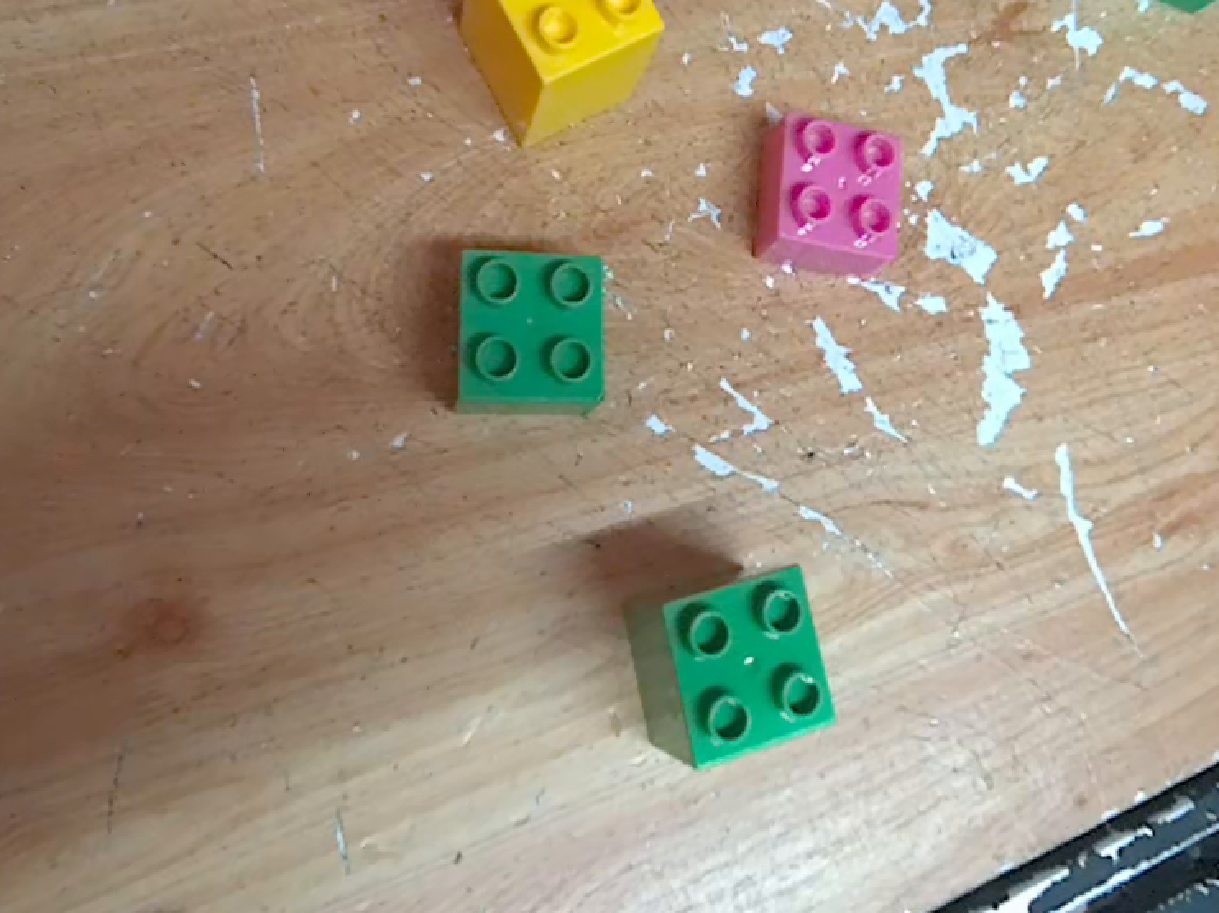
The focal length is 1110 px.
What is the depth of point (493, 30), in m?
0.247
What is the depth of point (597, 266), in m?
0.248
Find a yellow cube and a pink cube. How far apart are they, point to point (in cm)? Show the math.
Yellow cube: at (554, 0), depth ≈ 23.8 cm
Pink cube: at (828, 186), depth ≈ 27.4 cm
Offset across the image ≈ 7.0 cm
Depth offset = 27.4 − 23.8 = 3.6 cm
Straight-line distance = √(offset across the image² + depth offset²) = √(7.0² + 3.6²) = 7.9 cm
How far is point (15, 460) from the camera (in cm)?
22.4
